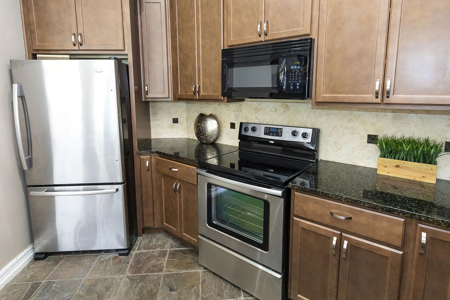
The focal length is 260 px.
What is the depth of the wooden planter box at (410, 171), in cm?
162.0
